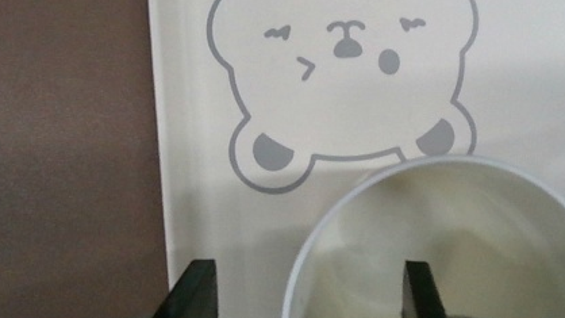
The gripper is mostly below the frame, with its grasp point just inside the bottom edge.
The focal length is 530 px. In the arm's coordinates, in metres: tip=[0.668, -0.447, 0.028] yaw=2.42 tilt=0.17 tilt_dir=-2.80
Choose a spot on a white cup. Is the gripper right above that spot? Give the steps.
White cup: at (515, 259)
Where the gripper would land: (307, 304)
Gap right in the image ≈ 0.071 m
Gap up in the image ≈ 0.010 m
Image right, in the arm's axes = (cos(yaw), sin(yaw)) = (cos(2.42), sin(2.42)) = (-0.751, 0.661)
Image up, in the arm's axes = (-sin(yaw), cos(yaw)) = (-0.661, -0.751)
Move = gap right × image right + gap up × image up = 0.071 × (-0.751, 0.661) + 0.010 × (-0.661, -0.751) = (-0.060, 0.039) m
Target = tip + move = (0.668, -0.447) + (-0.060, 0.039) = (0.608, -0.408) m
Length of the move = √((-0.060)² + 0.039²) = 0.072 m
Lined up (within 0.02 m)? 0.072 ≥ 0.02, so no
